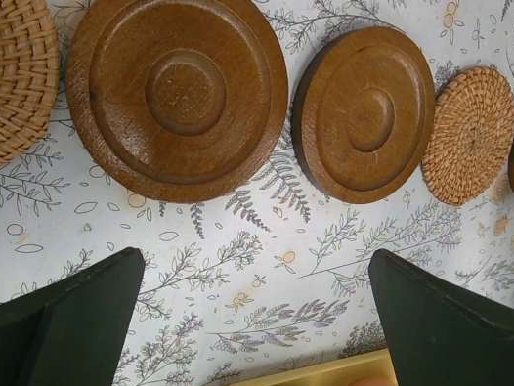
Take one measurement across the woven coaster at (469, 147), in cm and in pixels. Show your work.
True size ≈ 10.6 cm
Opposite edges: (454, 204), (487, 67)
Size in pixels = √((487 − 454)² + (204 − 67)²) = 141 px
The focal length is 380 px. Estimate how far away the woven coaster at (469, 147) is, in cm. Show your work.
Distance from the camera = focal length × true size / size in pixels = 380 × 10.6 / 141 = 28.6 cm
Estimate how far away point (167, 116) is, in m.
0.187
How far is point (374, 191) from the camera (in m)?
0.256
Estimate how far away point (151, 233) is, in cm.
20.5
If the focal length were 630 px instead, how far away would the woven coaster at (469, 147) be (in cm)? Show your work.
Distance from the camera = focal length × true size / size in pixels = 630 × 10.6 / 141 = 47.4 cm
